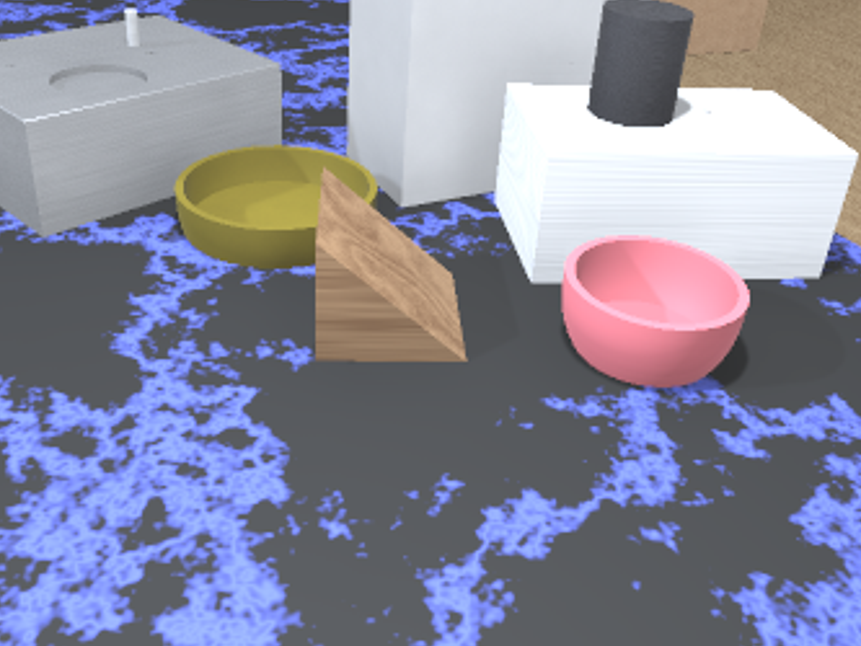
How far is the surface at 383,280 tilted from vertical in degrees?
49 deg

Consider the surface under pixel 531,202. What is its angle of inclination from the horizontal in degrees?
89 deg

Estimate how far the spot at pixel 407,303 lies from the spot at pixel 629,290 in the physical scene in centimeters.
12.1 centimetres

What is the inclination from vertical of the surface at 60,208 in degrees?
0 deg

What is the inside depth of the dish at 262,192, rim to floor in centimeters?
2.0 centimetres

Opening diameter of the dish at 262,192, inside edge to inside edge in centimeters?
9.9 centimetres

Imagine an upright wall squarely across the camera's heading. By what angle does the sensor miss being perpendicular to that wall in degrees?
56 deg

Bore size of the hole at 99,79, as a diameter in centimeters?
5.0 centimetres

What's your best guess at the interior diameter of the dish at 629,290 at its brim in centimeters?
7.3 centimetres

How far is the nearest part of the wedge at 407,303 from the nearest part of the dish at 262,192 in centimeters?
0.5 centimetres

